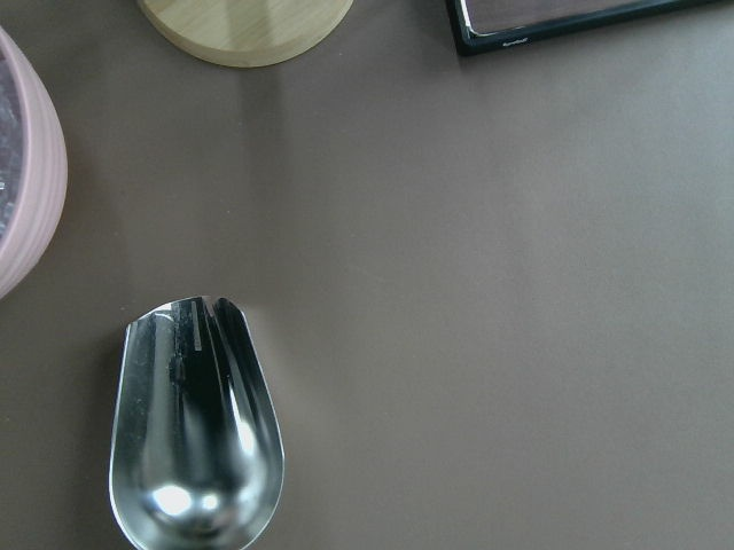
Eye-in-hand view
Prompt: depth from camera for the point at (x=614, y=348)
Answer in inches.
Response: 13.2

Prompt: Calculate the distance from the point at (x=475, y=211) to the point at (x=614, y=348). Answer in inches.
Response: 4.9

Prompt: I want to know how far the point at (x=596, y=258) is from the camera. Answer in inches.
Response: 13.3

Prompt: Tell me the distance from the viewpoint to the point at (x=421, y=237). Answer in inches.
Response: 13.3

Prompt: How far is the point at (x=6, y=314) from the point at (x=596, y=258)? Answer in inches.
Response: 14.8

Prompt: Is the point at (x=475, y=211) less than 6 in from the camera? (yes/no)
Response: No

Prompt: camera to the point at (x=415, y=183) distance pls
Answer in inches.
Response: 13.3

